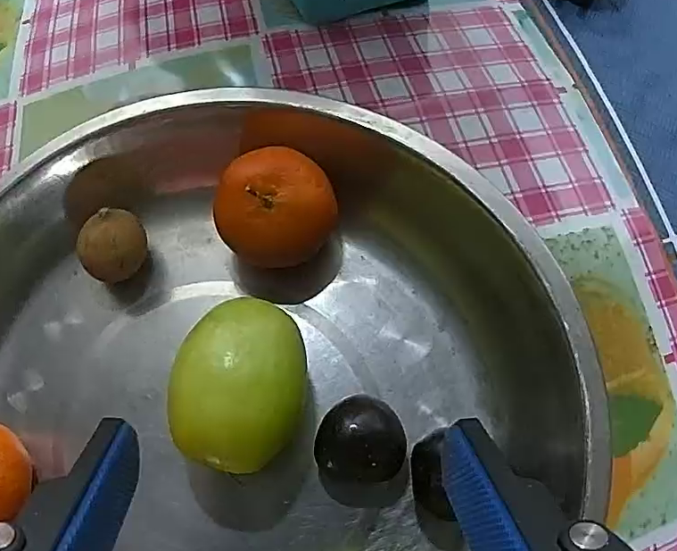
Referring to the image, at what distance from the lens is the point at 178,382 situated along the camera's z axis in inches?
5.56

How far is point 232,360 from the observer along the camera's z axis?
141mm

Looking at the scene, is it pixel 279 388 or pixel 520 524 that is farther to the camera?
pixel 279 388

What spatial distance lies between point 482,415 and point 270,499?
7.2cm

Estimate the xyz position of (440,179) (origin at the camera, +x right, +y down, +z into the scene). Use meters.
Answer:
(0.032, -0.030, 0.168)

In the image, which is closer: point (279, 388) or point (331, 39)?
point (279, 388)

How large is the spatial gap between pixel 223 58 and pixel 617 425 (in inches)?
8.62

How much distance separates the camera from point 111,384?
0.572 feet

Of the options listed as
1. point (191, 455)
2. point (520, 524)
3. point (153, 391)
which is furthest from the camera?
point (153, 391)

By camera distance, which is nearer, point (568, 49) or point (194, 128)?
point (194, 128)

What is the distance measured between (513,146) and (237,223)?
117mm

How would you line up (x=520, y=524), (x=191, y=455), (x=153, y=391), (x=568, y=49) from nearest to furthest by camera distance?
(x=520, y=524) → (x=191, y=455) → (x=153, y=391) → (x=568, y=49)

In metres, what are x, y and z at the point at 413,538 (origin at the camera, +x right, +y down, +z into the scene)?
(0.025, 0.081, 0.155)

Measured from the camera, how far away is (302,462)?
16.5 centimetres

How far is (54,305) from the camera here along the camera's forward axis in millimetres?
183

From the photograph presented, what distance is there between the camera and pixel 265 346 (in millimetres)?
144

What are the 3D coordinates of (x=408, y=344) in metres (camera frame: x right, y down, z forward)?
(0.023, 0.022, 0.178)

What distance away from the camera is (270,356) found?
0.143 m

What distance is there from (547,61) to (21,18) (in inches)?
11.05

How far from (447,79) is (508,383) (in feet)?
0.435

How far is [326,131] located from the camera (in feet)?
0.582

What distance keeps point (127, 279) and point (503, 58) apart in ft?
0.618

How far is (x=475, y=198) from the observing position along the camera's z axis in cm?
16.3
